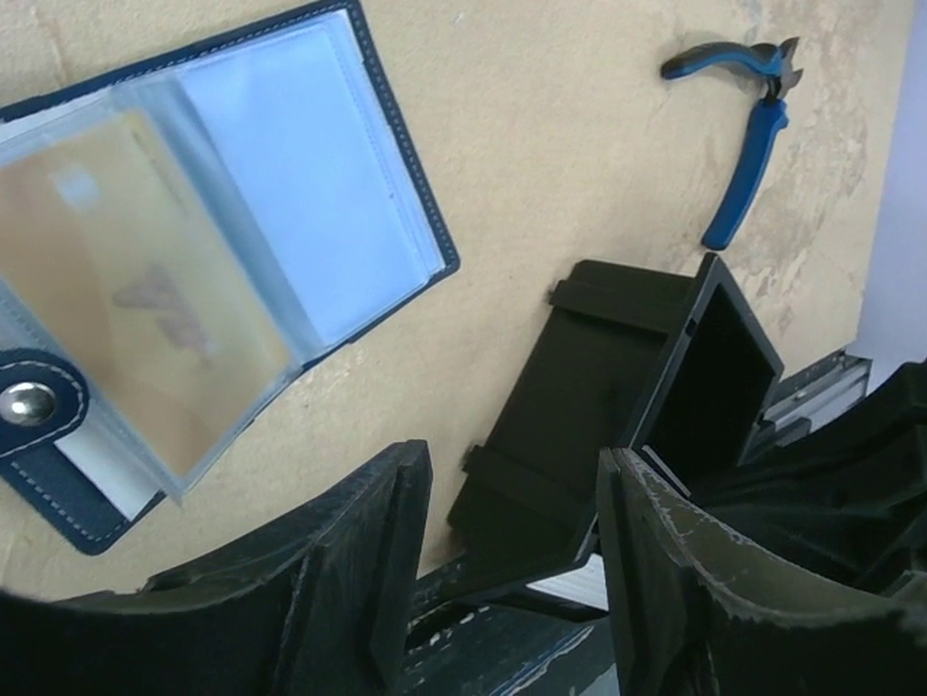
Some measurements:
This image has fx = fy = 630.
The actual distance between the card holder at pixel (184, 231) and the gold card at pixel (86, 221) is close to 2.4 cm.
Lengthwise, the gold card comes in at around 8.7 cm.
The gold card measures 5.0 cm across.
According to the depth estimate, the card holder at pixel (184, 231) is 17.5 cm from the camera.
